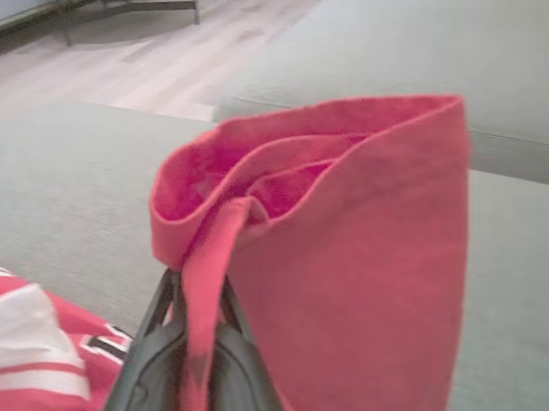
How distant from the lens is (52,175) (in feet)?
1.151

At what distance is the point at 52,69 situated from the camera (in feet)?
5.671

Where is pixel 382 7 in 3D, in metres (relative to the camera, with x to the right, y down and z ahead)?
(0.199, -0.377, 0.840)

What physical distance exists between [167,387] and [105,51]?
7.134ft

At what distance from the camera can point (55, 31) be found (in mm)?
2294

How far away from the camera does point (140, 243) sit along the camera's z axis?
271 mm

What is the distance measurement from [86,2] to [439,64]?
2830 millimetres

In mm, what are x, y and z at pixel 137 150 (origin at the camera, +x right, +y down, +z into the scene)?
(-139, -58, 390)

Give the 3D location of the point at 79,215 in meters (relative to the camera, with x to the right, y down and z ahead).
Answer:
(-0.158, 0.007, 0.298)

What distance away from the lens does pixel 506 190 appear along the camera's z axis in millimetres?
348

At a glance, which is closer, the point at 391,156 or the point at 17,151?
the point at 391,156

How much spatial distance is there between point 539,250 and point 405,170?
0.215 metres

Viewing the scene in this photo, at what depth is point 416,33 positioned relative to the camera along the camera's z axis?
0.703 meters

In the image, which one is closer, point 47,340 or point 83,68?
point 47,340

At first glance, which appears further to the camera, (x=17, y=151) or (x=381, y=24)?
(x=381, y=24)

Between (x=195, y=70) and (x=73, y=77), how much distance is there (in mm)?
544

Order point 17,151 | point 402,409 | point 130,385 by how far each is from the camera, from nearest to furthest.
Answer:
point 130,385, point 402,409, point 17,151

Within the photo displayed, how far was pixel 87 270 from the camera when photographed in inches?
9.84

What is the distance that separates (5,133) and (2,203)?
18.3 cm

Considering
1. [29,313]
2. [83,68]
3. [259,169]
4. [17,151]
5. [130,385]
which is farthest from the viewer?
[83,68]

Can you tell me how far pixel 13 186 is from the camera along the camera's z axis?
1.102 ft

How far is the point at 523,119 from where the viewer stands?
0.513 metres

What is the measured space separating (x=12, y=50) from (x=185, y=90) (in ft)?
4.327
